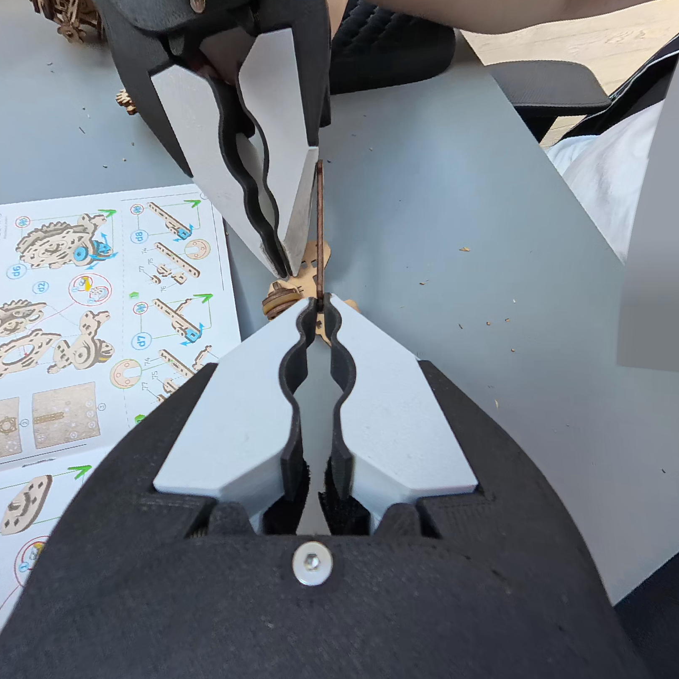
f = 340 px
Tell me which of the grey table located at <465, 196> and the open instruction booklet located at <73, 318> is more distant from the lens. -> It would be the grey table.
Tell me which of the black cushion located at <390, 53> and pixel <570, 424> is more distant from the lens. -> It would be the black cushion located at <390, 53>.
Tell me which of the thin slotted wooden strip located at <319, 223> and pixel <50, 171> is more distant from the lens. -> It would be pixel <50, 171>.
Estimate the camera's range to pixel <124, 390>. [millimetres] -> I'd say 162 mm.
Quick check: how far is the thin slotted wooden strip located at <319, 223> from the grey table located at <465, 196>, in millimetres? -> I'd say 141 mm.
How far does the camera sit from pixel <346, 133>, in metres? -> Roughly 0.246 m.
